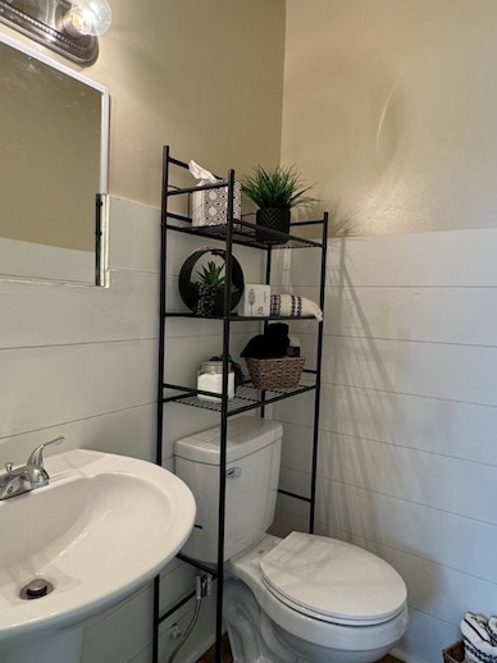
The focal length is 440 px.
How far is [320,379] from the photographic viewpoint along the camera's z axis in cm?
179

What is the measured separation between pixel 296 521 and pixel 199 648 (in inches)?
22.9

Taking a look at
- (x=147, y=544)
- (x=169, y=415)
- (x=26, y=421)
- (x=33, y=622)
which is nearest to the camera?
(x=33, y=622)

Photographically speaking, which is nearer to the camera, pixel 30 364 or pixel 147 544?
pixel 147 544

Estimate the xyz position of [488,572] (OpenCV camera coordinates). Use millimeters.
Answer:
(782, 790, 1477)

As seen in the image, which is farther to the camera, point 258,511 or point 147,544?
point 258,511

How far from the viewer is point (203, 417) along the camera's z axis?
153 cm

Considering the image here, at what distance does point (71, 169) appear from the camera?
42.8 inches

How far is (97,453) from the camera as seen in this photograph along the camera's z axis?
1.09 metres

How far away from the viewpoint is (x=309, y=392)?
184 cm

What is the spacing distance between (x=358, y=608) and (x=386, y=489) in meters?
0.55

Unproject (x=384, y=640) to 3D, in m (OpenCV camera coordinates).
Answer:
(0.36, 0.82, 1.19)

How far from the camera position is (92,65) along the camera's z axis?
43.4 inches

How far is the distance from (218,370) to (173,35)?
3.44ft

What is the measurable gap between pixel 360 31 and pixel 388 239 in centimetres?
82

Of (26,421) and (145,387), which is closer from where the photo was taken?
(26,421)

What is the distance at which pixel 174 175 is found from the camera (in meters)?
1.37

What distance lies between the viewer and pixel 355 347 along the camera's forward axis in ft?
5.63

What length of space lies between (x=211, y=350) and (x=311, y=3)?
4.90 feet

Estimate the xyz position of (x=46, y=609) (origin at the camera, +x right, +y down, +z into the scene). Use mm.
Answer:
(-269, 371, 579)

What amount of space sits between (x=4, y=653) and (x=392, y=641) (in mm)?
967

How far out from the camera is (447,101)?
1.54 meters

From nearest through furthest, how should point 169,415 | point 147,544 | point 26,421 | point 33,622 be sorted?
point 33,622, point 147,544, point 26,421, point 169,415
